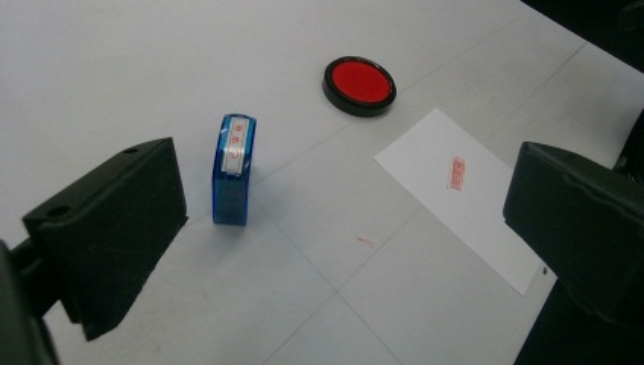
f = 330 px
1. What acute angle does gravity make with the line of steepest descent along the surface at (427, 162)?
roughly 90 deg
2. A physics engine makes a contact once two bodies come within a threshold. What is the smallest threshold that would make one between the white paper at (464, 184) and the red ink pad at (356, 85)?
roughly 2.5 cm
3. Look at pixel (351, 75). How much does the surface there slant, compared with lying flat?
roughly 1 deg
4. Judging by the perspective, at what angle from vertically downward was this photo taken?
roughly 35 deg
